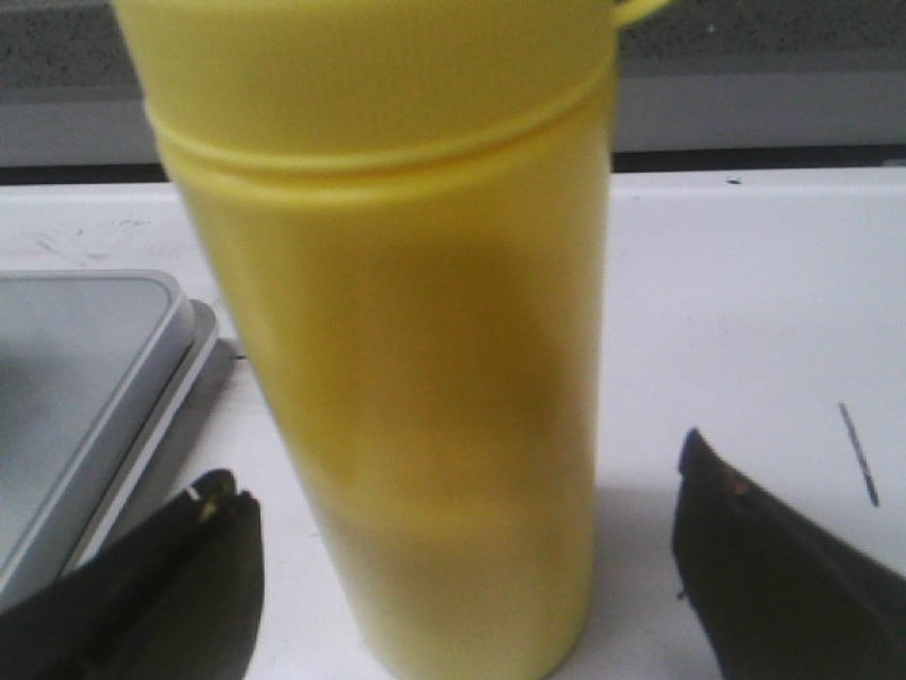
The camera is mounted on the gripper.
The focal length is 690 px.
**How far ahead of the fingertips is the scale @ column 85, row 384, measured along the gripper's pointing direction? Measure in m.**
0.09

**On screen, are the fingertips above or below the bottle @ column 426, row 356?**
below

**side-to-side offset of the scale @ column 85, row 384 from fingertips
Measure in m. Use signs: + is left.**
+0.11

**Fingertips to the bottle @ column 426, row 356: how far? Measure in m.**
0.04

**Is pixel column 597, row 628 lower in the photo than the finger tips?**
yes

